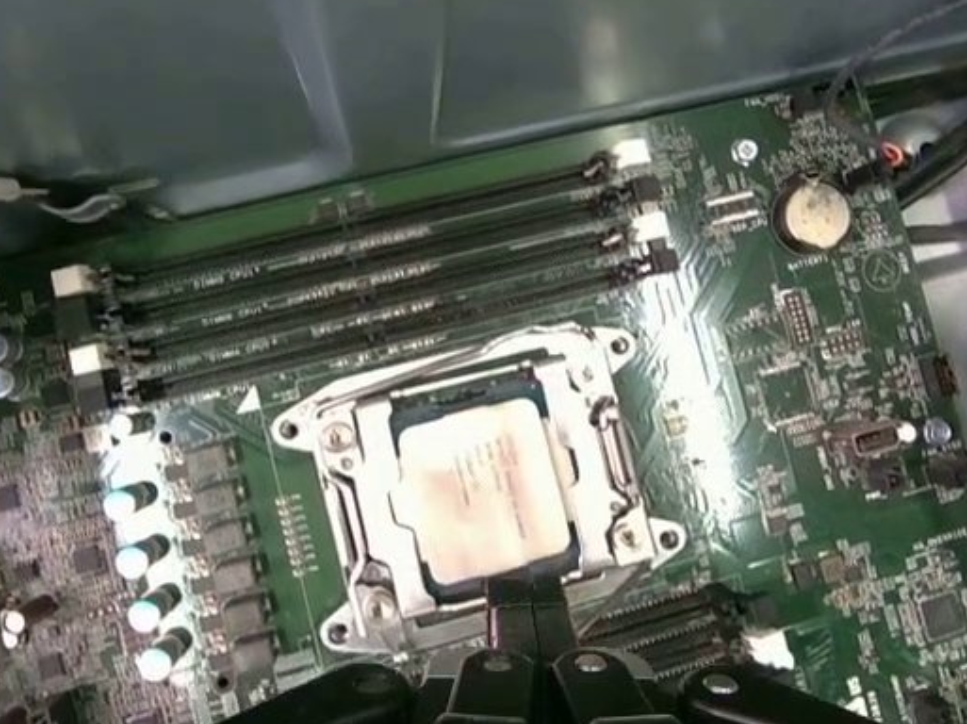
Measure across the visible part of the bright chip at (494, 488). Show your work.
Real size ≈ 4.3 cm
Endpoints: (397, 514), (555, 472)
Size in pixels = sqrt((555 - 397)^2 + (514 - 472)^2) = 163 px
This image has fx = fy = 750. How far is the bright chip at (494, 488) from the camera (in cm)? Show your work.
Depth = focal length * real size / size in pixels = 750 * 4.3 / 163 = 19.8 cm
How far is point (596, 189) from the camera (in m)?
0.211
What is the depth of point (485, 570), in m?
0.197
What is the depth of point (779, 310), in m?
0.219
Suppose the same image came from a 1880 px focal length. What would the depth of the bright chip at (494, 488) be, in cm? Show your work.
Depth = focal length * real size / size in pixels = 1880 * 4.3 / 163 = 49.6 cm
